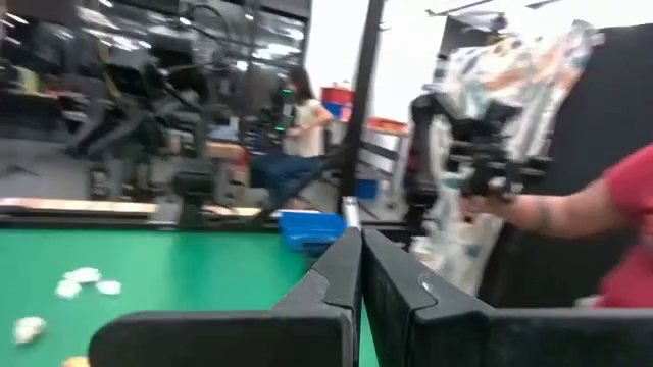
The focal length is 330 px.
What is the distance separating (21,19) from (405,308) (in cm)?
394.7

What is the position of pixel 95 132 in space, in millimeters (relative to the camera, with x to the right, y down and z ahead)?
(-276, -65, 385)

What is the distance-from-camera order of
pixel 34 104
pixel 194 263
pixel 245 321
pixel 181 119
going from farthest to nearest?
pixel 34 104
pixel 194 263
pixel 181 119
pixel 245 321

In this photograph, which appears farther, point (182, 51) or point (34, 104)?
point (34, 104)

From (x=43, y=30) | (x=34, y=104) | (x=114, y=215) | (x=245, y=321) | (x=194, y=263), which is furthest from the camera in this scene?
(x=34, y=104)

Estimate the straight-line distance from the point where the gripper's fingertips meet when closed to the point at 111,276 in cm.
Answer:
52.3

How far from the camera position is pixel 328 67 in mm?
3199

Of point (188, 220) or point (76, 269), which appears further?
point (188, 220)

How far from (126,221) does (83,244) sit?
0.098 metres

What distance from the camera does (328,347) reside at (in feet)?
0.118

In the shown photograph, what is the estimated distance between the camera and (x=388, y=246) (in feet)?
0.295

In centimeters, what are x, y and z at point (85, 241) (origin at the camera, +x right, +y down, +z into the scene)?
(-42.3, 9.4, 56.5)

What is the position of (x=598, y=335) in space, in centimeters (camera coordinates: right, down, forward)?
(2.9, 1.6, 3.5)

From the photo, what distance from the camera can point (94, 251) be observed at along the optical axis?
545 mm

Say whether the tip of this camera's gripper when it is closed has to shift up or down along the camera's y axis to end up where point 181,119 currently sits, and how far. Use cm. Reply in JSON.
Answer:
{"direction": "up", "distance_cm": 11.1}

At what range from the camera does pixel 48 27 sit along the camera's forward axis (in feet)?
9.010

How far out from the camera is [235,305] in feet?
1.606

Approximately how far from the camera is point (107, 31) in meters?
2.782

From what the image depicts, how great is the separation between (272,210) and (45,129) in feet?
12.175

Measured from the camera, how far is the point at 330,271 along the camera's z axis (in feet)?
0.243

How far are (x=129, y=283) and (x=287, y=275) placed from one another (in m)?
0.251

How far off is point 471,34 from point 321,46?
1.497m

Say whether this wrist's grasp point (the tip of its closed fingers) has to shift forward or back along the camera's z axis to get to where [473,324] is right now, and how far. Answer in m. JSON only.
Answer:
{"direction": "back", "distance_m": 0.071}

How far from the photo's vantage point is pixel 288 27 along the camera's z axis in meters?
3.157

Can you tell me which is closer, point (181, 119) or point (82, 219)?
point (181, 119)

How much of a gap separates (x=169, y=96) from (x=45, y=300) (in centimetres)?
30.5

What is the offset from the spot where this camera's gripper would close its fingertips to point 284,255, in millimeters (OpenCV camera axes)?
(-104, 121, 569)
